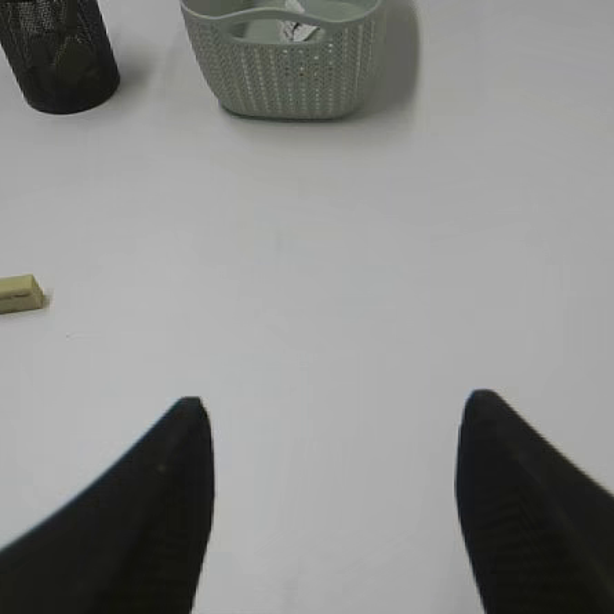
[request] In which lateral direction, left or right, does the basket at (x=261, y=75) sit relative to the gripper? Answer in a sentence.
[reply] Relative to the end effector, the basket at (x=261, y=75) falls on the left.
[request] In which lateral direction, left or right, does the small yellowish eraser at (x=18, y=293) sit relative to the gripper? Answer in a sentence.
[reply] Relative to the end effector, the small yellowish eraser at (x=18, y=293) falls on the left.
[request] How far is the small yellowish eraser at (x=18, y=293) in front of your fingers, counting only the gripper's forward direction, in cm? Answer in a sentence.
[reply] Along the gripper's pointing direction, the small yellowish eraser at (x=18, y=293) lies ahead of the fingertips by 27.9 centimetres.
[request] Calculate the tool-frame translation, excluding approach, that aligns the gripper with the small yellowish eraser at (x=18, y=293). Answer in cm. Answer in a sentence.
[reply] It's 18.6 centimetres left and 8.8 centimetres down in the gripper's frame.
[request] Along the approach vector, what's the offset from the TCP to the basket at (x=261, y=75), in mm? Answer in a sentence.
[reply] Projected onto the approach axis, the distance from the fingertips to the basket at (x=261, y=75) comes to 414 millimetres.
